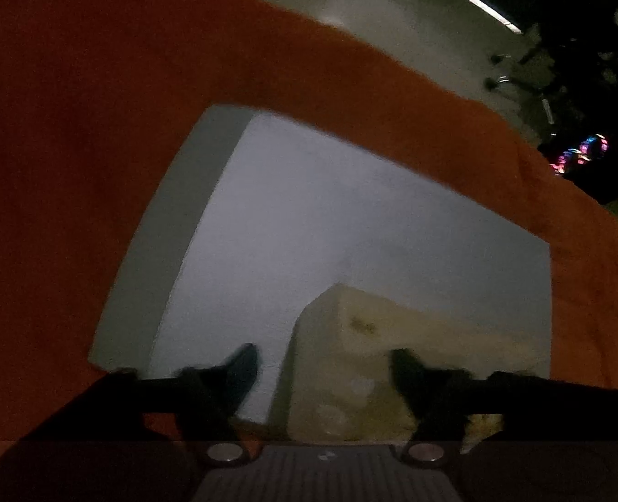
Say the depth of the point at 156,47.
roughly 0.285 m
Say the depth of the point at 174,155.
roughly 0.253 m
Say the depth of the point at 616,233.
roughly 0.450 m
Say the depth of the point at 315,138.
roughly 0.290 m
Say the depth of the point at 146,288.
roughly 0.211 m
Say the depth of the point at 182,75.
roughly 0.282 m
